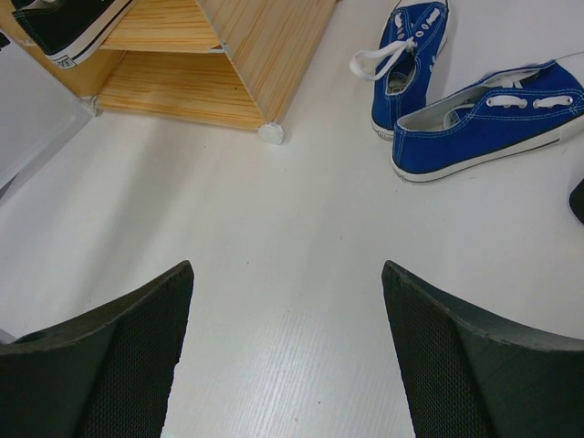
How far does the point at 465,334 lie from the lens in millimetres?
77

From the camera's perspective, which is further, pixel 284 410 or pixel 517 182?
pixel 517 182

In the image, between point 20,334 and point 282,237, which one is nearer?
point 282,237

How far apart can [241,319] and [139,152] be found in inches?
13.88

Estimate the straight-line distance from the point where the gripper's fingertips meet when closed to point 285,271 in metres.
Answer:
0.283

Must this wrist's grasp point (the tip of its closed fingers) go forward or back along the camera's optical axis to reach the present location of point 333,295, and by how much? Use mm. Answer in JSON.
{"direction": "forward", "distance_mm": 251}

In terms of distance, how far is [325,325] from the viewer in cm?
38.8

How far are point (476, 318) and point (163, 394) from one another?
96 mm

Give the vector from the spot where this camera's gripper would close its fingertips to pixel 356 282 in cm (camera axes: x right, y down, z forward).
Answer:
(7.5, 4.8, 24.9)

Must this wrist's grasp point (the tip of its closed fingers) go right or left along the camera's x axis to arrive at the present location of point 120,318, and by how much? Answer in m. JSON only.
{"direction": "left", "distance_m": 0.040}

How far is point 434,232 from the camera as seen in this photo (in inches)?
15.53

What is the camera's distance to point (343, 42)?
56.1 centimetres

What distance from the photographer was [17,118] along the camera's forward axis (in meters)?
0.594

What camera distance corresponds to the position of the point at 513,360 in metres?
0.061

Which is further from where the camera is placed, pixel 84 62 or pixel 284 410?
pixel 84 62

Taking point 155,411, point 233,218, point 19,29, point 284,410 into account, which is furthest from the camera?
point 19,29

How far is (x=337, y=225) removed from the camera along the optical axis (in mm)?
433

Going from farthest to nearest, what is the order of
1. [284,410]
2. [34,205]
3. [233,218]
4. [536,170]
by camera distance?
1. [34,205]
2. [233,218]
3. [536,170]
4. [284,410]

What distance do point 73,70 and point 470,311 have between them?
2.452 ft

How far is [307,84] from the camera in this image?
54.5cm

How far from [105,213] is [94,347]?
1.809 feet

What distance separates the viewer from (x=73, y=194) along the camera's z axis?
607 millimetres

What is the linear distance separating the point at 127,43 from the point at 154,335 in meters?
0.478

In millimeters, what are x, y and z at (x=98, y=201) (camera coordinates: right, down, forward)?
(-315, -31, 581)

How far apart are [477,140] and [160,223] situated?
16.80 inches

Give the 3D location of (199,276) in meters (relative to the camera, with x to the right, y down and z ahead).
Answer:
(-0.118, 0.072, 0.462)

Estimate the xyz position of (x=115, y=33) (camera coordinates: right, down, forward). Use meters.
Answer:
(-0.241, -0.258, 0.486)
